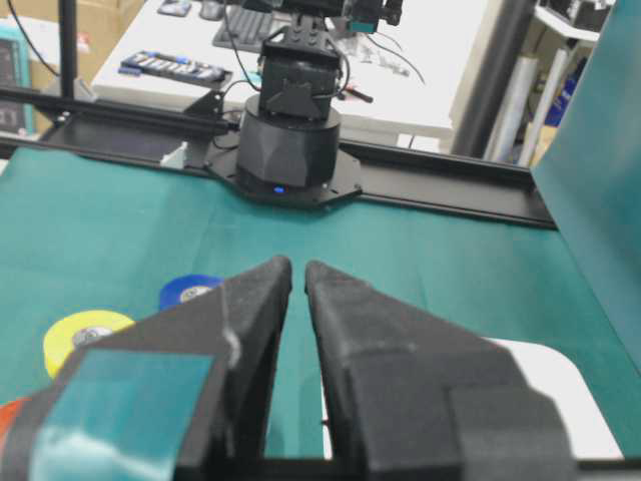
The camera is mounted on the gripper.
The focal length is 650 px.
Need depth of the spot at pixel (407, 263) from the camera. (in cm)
Close to 73.3 cm.
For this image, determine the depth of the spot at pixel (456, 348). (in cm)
9.2 cm or so.
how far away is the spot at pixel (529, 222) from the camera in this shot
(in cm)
That's 86.8 cm.
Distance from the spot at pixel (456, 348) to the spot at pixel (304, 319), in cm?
Estimated: 52.4 cm.
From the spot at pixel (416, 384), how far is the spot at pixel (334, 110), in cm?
The distance is about 76.0 cm.
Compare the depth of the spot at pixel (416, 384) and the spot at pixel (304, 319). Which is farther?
I'd go with the spot at pixel (304, 319).
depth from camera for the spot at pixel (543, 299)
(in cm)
Roughly 72.0 cm.
